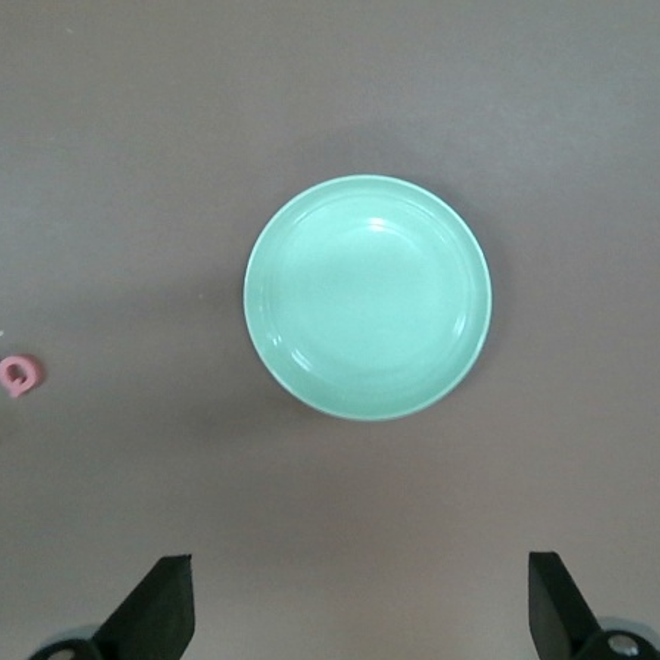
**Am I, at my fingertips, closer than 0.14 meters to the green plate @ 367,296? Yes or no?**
No.

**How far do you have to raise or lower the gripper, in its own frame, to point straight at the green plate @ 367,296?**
0.072 meters up.

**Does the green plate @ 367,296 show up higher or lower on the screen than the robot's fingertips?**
Higher.

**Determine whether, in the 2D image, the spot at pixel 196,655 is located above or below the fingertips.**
Below.

